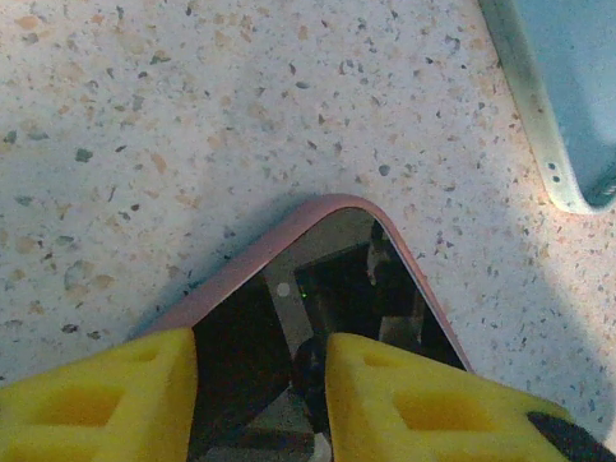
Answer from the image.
To drag the teal shell @ (559, 12) away from the phone @ (342, 262), should I pull it leftward in the picture?
A: no
B: yes
=> A
After rotating the picture a whole turn, is the teal shell @ (559, 12) on the right or left of the phone @ (342, 262)?
A: right
B: left
=> A
Suppose a haze effect is added that grows stronger toward the top of the picture; which of the teal shell @ (559, 12) or the phone @ (342, 262) looks hazier?
A: the teal shell
B: the phone
=> A
